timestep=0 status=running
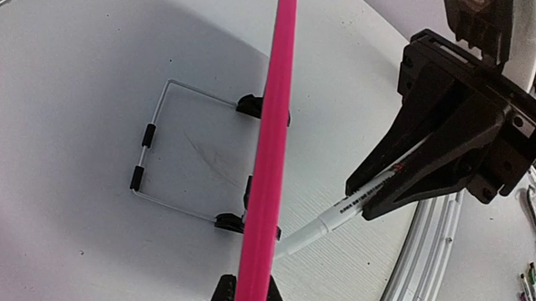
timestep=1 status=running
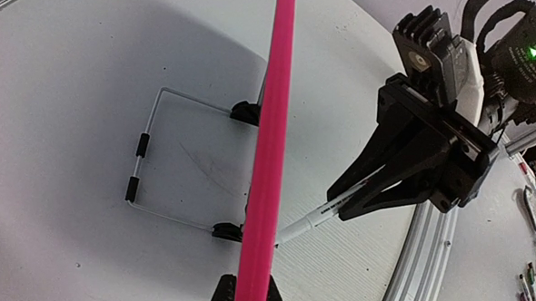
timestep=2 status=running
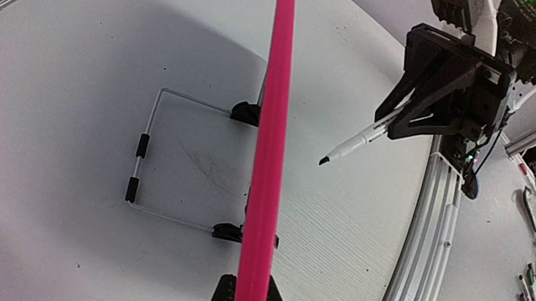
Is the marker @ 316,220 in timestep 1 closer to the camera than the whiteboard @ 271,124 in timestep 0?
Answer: no
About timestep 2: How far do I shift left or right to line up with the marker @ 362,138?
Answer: 7.3 centimeters right
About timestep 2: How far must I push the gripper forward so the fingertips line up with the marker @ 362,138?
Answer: 11.0 centimeters
